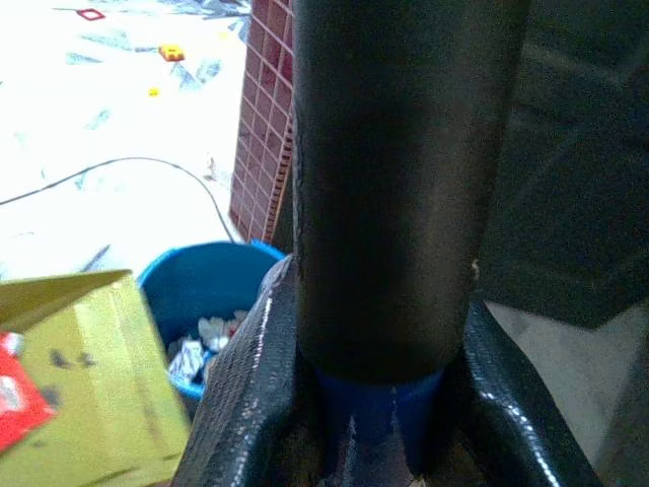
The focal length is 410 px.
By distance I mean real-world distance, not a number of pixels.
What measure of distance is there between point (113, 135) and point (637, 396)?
57.97 inches

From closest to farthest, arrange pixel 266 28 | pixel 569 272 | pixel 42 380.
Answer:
pixel 42 380 < pixel 266 28 < pixel 569 272

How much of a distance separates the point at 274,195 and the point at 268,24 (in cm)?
29.8

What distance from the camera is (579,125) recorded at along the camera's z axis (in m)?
0.65

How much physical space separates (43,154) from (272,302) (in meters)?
1.20

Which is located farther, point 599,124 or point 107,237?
point 107,237

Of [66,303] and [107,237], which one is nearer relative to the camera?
[66,303]

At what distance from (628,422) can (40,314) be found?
114.6 cm

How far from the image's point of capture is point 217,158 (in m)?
1.07

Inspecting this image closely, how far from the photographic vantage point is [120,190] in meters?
1.01

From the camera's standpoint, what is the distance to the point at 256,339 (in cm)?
6.3

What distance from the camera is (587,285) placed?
0.94 m

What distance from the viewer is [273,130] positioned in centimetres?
71.3

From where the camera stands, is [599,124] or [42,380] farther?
[599,124]

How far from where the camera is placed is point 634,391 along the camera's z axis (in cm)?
96.8

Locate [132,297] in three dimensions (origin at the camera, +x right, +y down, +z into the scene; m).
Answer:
(-0.247, 0.077, 0.529)

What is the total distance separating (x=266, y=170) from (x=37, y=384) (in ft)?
1.61

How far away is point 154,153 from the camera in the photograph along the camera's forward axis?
111.2 centimetres

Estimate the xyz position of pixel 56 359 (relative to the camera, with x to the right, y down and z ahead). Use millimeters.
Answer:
(-300, 136, 459)

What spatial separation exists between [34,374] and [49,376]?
14 millimetres

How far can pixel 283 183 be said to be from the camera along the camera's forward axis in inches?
30.20

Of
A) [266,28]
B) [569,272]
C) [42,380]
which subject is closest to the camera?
[42,380]

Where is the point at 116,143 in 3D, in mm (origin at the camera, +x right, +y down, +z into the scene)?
(-558, -254, 1103)
